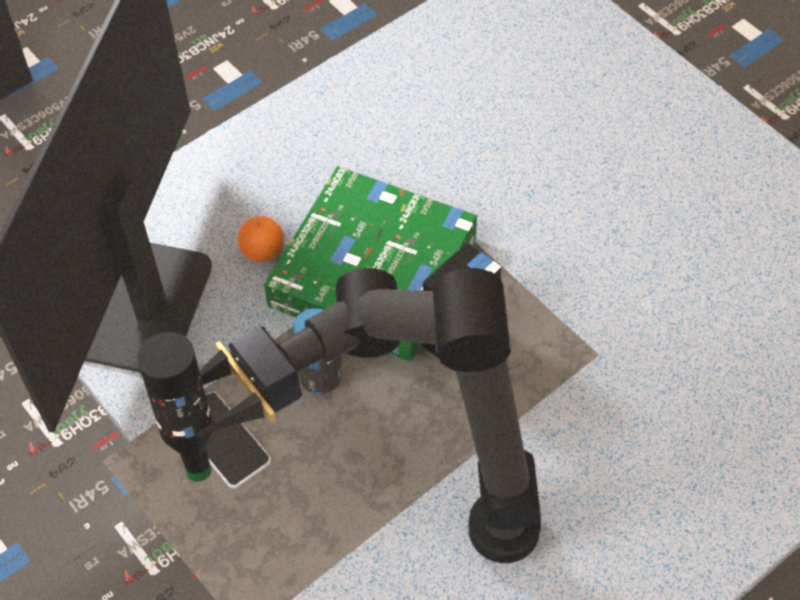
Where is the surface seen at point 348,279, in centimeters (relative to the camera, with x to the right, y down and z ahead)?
(-6.0, -2.4, 158.8)

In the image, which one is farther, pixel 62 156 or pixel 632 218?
pixel 632 218

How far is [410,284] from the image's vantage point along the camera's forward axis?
1.976 metres

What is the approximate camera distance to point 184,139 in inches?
122.55

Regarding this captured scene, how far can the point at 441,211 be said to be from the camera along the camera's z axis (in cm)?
204.7

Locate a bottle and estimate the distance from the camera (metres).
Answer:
(177, 398), 1.438 metres

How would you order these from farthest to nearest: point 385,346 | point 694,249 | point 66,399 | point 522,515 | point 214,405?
point 694,249 → point 214,405 → point 66,399 → point 522,515 → point 385,346

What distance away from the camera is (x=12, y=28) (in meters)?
3.061

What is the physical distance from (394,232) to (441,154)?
221mm

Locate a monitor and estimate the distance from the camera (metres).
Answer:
(100, 217), 1.799 metres

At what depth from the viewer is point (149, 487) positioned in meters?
1.872

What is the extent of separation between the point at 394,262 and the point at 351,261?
63 millimetres

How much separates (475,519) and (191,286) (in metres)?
0.571

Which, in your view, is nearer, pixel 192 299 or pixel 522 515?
pixel 522 515

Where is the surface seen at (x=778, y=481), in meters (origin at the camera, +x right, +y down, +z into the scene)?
(0.519, 0.249, 1.863)

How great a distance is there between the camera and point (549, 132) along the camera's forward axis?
220.8cm

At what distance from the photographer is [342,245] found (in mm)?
2015

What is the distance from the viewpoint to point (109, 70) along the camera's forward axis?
5.683 feet

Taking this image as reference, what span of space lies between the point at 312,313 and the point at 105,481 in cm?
97.1
